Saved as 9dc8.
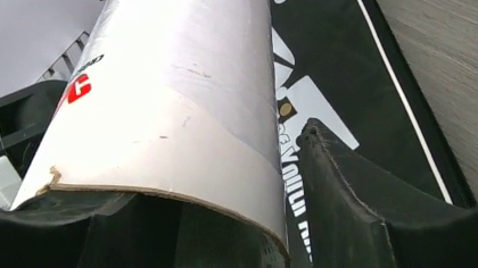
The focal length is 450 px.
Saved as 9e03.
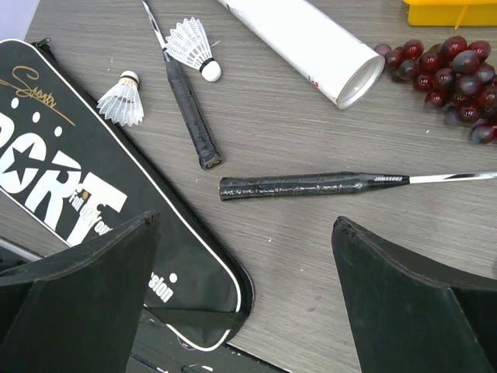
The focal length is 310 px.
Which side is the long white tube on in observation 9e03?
right
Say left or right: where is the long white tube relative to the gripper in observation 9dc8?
left
